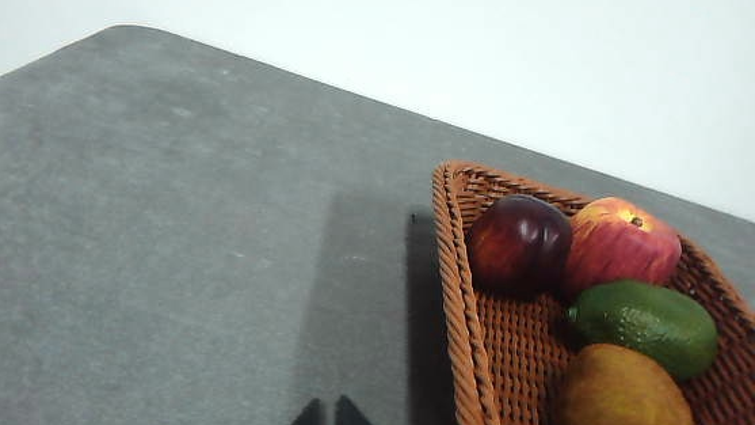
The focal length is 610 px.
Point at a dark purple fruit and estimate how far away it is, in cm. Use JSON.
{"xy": [518, 243], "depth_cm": 36.7}
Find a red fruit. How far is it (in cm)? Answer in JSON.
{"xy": [621, 243], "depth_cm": 37.3}
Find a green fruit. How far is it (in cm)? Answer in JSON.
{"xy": [645, 326], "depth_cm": 33.5}
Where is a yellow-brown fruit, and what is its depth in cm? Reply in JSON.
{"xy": [624, 412], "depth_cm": 26.5}
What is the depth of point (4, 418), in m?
0.24
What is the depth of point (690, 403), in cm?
35.3
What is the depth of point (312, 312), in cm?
34.7
